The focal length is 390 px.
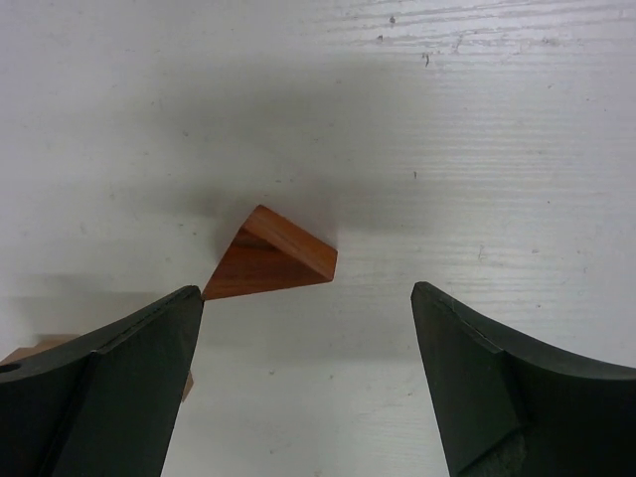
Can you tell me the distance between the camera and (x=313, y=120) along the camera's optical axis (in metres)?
0.158

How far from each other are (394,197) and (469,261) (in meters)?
0.046

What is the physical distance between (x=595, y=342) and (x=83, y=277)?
0.257 meters

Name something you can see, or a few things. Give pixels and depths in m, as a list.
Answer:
- reddish-brown wedge (270, 260): 0.154 m
- tabletop (447, 119): 0.153 m

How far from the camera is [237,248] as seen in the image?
15.3 centimetres

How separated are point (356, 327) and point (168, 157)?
0.119 m

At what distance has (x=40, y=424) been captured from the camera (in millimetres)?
64

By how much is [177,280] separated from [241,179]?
0.214 feet

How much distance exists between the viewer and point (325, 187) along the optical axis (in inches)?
6.66

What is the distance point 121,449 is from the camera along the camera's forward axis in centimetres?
9.0

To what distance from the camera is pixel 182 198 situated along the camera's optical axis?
17.8 centimetres

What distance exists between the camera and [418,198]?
0.546ft

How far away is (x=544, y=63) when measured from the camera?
14.1 centimetres

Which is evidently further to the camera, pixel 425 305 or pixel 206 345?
pixel 206 345

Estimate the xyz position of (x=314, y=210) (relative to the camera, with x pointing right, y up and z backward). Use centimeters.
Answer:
(-0.2, 1.4, -17.4)

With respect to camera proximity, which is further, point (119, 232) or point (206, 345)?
point (206, 345)

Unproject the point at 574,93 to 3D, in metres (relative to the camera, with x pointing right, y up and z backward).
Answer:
(0.094, 0.055, -0.144)

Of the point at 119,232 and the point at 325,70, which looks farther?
the point at 119,232
